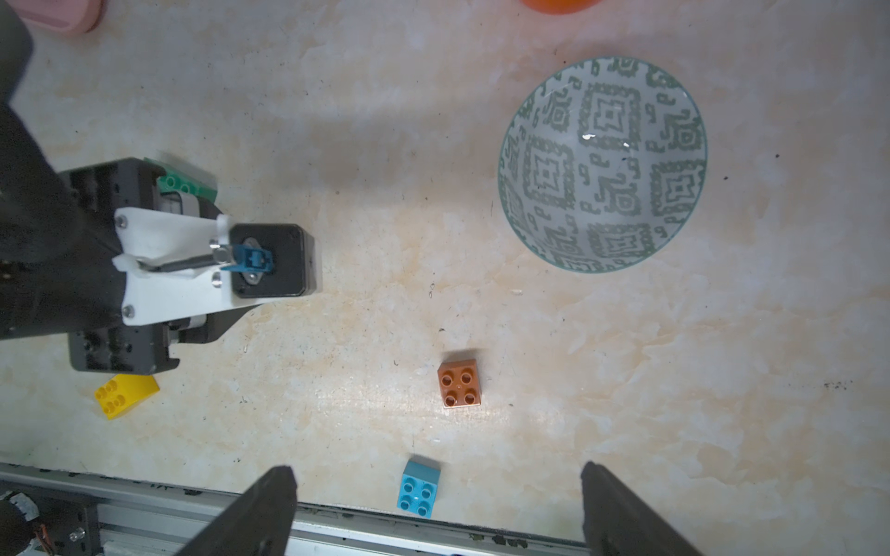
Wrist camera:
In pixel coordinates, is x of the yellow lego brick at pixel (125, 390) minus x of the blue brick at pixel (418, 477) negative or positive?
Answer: negative
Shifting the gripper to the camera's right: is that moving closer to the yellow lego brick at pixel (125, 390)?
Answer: no
